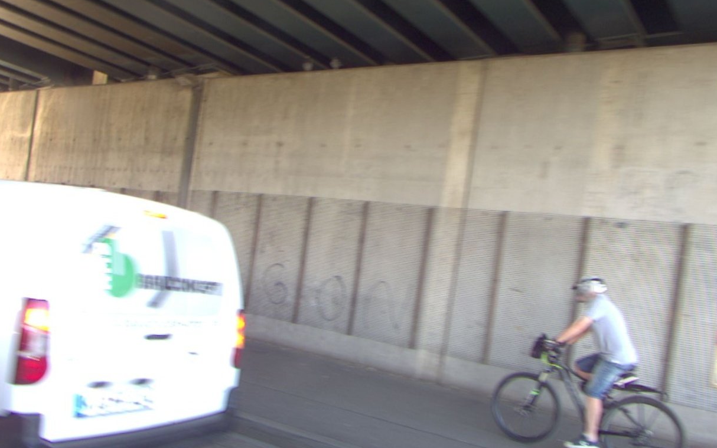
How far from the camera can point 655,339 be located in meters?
6.97

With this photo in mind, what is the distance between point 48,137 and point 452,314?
10.5 meters

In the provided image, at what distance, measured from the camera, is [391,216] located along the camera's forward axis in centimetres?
886

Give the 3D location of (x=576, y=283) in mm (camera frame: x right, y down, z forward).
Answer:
(2732, 723, 7455)

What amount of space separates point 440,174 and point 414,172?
40 centimetres

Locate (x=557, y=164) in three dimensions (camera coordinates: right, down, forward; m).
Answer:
(2.57, -0.72, 7.82)

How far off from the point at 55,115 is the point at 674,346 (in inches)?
516

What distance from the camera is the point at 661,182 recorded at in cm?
719

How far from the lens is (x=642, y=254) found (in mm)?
7179

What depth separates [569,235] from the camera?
760 centimetres

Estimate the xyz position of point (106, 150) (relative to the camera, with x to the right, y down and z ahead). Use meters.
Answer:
(-5.40, -1.52, 12.38)

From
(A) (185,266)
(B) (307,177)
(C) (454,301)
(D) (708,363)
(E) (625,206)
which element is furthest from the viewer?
(B) (307,177)

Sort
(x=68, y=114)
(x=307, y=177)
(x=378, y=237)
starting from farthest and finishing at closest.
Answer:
(x=68, y=114) → (x=307, y=177) → (x=378, y=237)

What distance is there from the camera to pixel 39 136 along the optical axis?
13.7 metres

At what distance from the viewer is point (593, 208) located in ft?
24.7

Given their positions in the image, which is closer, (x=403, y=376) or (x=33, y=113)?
(x=403, y=376)

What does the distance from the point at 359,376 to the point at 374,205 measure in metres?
2.54

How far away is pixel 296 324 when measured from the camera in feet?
30.9

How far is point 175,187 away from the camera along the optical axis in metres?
11.2

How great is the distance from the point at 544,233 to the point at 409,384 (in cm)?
265

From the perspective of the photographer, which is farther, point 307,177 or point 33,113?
point 33,113

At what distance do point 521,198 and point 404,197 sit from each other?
5.54 feet

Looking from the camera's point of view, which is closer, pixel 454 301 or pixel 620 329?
pixel 620 329
